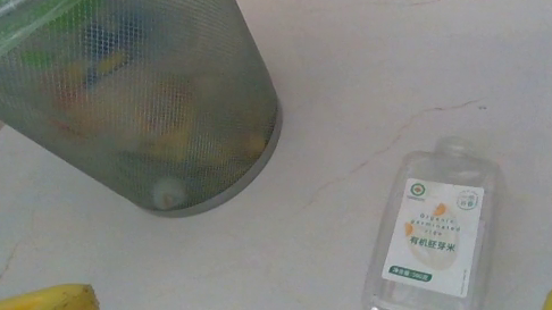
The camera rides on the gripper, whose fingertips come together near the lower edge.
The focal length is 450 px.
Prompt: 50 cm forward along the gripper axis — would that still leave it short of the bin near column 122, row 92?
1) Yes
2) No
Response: 2)

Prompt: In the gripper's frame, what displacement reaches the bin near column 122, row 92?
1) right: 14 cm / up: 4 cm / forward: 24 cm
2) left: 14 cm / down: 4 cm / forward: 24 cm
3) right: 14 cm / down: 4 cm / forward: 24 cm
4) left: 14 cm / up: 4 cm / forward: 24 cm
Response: 2)

